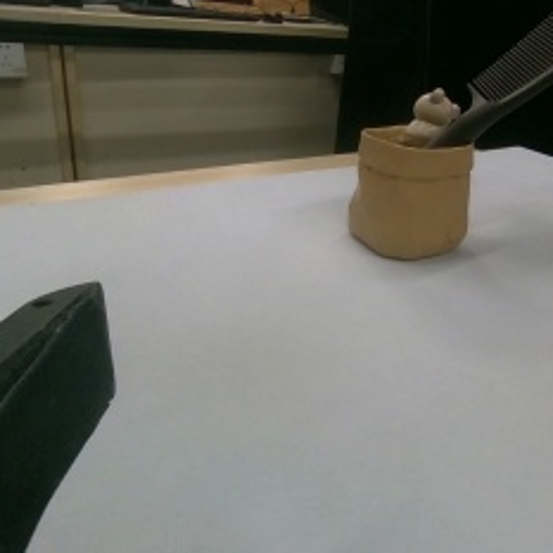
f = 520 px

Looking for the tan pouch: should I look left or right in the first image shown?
right
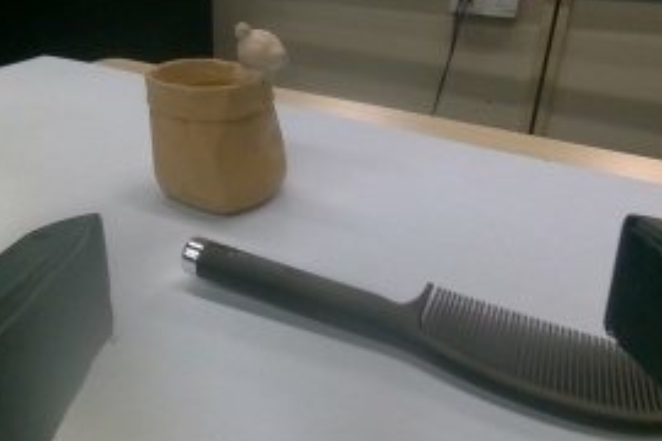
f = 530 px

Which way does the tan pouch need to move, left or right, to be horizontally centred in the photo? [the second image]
right
